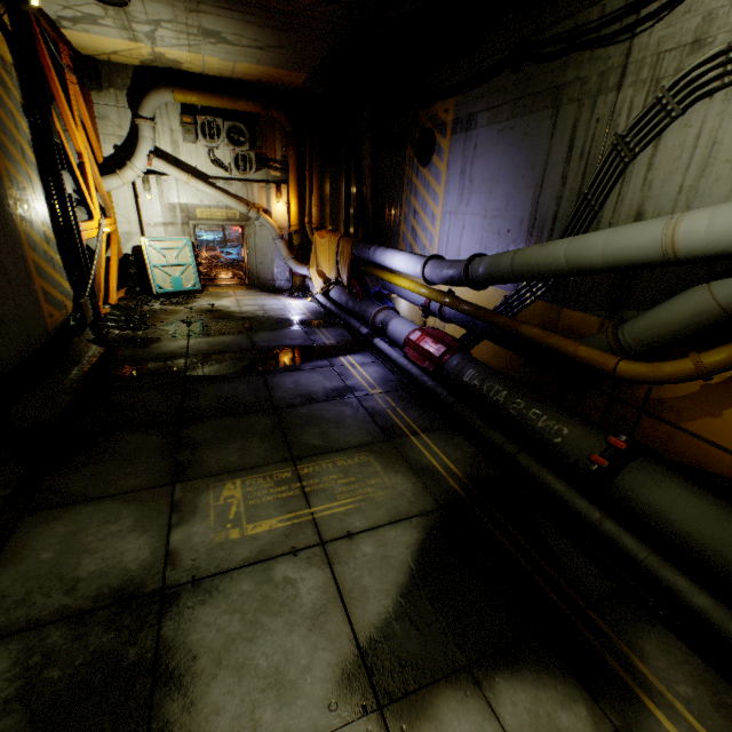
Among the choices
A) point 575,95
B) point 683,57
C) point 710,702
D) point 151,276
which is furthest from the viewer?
point 151,276

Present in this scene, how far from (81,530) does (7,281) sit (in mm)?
4201

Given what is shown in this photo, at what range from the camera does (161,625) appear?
3057 millimetres

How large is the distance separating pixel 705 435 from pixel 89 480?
755 cm

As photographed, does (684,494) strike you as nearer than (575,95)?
Yes

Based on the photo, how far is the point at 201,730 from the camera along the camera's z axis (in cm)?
246

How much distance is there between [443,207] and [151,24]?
8.34 m

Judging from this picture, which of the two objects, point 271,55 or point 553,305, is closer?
point 553,305

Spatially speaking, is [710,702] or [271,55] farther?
[271,55]

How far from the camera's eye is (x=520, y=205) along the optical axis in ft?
21.6

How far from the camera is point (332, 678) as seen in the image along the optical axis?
9.07 feet

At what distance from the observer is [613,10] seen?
190 inches

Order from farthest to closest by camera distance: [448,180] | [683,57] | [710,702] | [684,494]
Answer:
[448,180] > [683,57] > [684,494] > [710,702]

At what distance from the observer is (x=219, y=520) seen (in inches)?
161

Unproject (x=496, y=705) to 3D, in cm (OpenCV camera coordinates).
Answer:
(95, 247, 266)

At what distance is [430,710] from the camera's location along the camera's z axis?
261 centimetres

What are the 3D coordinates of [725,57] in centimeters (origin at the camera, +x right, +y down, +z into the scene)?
(375, -321, 381)

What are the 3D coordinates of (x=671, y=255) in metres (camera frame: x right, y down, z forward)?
(2.94, -1.06, 3.52)

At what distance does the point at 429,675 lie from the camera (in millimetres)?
2814

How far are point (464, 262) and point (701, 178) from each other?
9.85 feet

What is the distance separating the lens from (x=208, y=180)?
1329cm

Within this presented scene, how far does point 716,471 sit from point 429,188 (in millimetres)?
7896

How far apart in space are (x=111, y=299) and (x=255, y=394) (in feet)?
26.3
